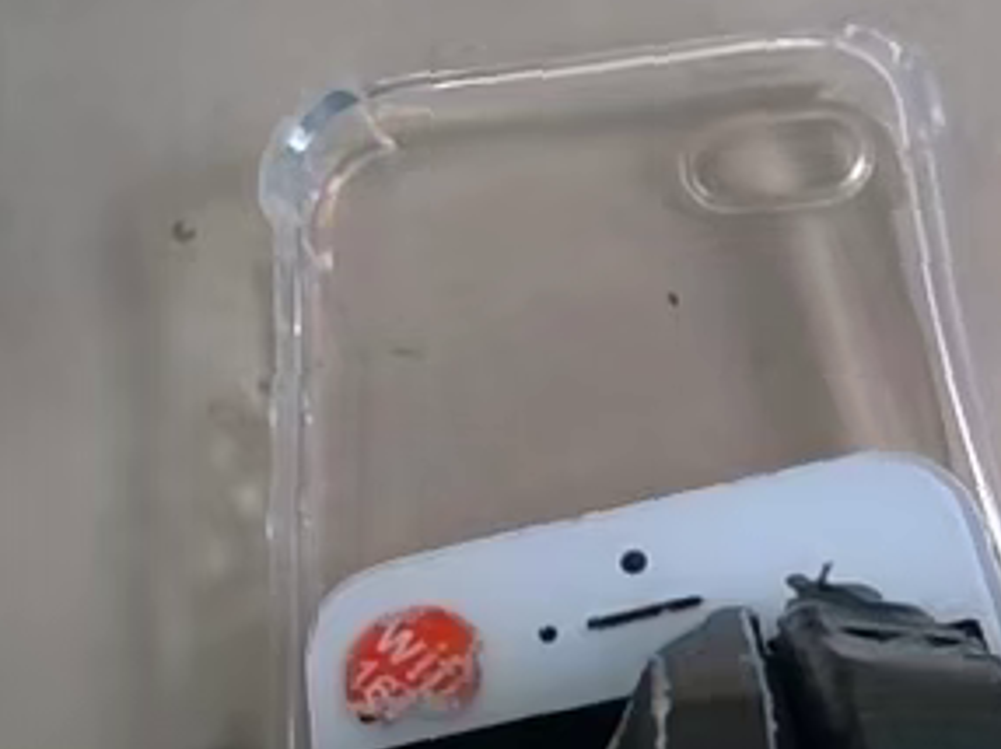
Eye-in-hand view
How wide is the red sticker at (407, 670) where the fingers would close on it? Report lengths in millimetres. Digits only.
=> 11
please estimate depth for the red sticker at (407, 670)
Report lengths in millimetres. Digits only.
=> 112
